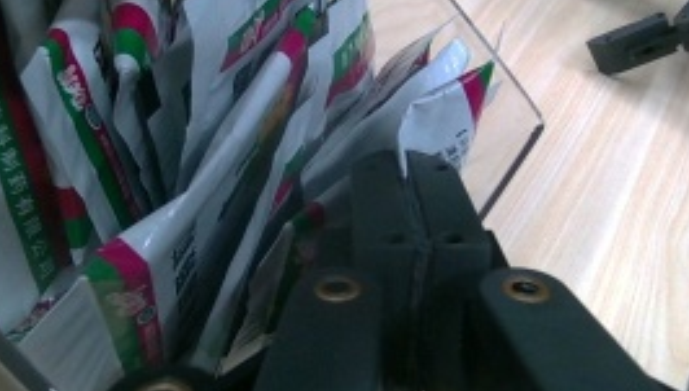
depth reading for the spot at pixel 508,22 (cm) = 32.7
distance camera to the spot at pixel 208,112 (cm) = 9.4
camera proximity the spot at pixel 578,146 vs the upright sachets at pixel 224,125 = upright sachets at pixel 224,125
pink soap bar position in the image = not in the image
